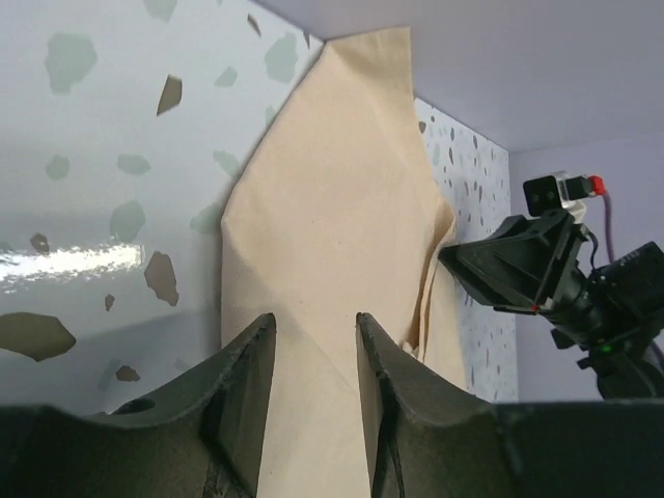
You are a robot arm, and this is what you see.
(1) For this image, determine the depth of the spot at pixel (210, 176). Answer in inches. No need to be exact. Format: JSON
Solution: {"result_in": 6}
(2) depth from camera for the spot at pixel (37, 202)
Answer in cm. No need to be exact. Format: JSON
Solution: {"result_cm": 11}
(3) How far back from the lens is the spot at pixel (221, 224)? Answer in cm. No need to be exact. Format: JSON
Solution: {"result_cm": 17}
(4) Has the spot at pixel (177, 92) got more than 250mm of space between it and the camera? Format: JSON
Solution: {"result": false}
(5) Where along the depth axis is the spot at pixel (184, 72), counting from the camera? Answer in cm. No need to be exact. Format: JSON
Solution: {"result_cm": 16}
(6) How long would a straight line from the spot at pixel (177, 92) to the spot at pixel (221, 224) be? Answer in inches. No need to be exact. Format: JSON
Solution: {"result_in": 2}
